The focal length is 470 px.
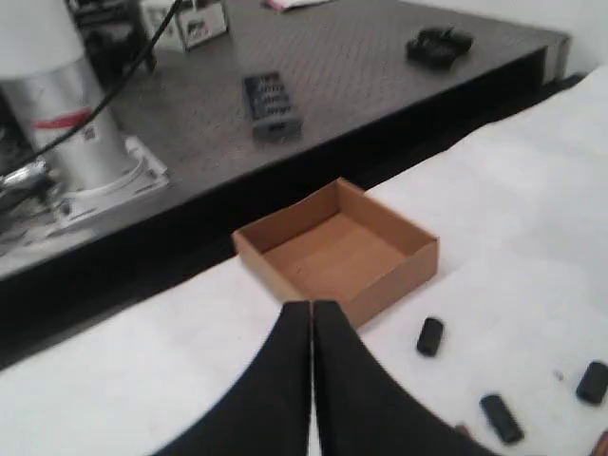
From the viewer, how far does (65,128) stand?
1.534ft

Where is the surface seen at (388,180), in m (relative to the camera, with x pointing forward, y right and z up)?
(0.614, 0.109, 0.036)

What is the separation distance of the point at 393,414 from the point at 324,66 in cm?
76.1

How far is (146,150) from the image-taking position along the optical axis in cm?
60.6

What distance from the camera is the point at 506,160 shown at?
2.020ft

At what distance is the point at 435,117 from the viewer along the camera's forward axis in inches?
27.10

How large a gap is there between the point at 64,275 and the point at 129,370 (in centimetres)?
12.5

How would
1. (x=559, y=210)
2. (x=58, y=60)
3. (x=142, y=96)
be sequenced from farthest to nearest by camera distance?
(x=142, y=96), (x=559, y=210), (x=58, y=60)

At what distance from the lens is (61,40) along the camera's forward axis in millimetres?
433

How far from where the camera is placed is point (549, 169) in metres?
0.59

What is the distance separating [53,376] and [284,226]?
25.9 centimetres

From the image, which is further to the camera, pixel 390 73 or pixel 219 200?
pixel 390 73

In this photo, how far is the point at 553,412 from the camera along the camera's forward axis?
0.35m

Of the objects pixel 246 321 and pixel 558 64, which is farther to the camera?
pixel 558 64

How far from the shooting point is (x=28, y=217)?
50.6 centimetres

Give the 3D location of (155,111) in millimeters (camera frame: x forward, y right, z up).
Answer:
(711, -225, 145)

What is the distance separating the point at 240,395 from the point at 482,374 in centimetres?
36.0

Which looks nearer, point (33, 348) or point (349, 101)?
point (33, 348)

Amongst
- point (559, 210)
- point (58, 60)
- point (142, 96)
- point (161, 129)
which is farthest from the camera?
point (142, 96)

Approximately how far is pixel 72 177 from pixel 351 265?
310 millimetres

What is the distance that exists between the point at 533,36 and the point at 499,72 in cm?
13.1

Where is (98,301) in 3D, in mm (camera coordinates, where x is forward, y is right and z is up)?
(490, -214, -97)

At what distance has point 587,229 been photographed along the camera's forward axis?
502mm
